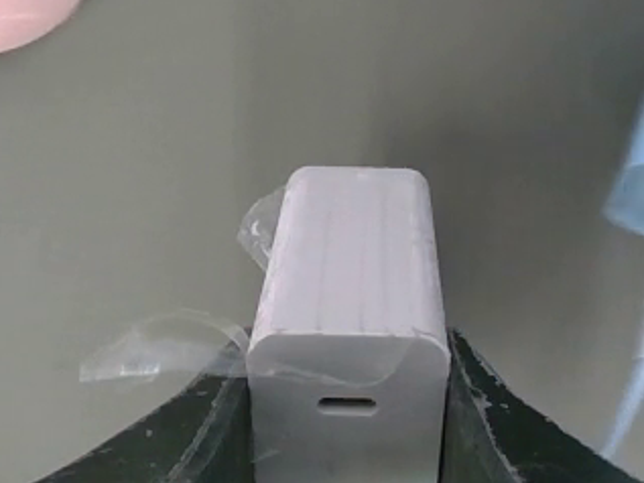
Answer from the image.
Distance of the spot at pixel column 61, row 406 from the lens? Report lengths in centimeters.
23 centimeters.
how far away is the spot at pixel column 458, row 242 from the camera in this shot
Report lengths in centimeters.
18 centimeters.
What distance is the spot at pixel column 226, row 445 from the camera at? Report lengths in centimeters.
10 centimeters.
